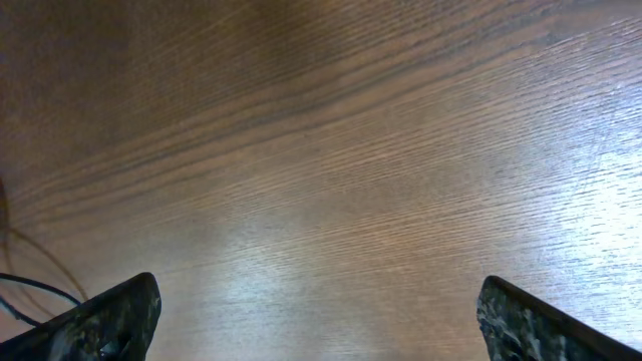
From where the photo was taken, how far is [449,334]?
224 mm

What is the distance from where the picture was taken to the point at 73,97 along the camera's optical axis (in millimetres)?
212

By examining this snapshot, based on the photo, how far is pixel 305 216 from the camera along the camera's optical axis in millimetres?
209

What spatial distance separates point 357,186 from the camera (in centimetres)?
19.0

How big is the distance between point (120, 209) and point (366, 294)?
194 millimetres

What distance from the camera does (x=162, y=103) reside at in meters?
0.198

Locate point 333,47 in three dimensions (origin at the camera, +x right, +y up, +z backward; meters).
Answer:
(0.008, 0.065, -0.160)

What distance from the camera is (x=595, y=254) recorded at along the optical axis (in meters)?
0.175

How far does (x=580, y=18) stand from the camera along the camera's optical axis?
0.133m

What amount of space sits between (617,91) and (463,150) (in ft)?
0.216

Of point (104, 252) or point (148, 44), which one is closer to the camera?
point (148, 44)

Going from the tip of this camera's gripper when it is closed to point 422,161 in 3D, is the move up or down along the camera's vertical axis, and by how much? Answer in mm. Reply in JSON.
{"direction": "up", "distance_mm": 44}

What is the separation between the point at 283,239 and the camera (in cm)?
22.1

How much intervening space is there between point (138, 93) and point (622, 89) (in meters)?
0.249

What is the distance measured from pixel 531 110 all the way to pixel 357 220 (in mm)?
107

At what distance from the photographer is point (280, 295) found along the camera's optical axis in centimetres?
24.7

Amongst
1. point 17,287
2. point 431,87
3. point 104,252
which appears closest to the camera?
point 431,87

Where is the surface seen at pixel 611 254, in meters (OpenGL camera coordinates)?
(0.157, -0.040, -0.173)

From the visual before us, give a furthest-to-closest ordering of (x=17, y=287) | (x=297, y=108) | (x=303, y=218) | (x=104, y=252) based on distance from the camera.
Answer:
(x=17, y=287)
(x=104, y=252)
(x=303, y=218)
(x=297, y=108)

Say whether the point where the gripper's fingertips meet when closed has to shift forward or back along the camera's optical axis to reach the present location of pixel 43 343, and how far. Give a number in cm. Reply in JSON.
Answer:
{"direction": "back", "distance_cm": 3.7}

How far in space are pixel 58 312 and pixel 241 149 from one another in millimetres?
308

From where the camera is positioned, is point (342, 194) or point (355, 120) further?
point (342, 194)

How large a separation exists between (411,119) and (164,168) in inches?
6.41

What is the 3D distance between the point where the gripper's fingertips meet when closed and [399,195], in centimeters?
10.6

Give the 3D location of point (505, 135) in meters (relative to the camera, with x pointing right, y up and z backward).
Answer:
(0.092, 0.021, -0.159)

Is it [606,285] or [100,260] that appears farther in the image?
[100,260]

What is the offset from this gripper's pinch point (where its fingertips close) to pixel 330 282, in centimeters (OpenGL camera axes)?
(0.9, -3.8, -13.4)
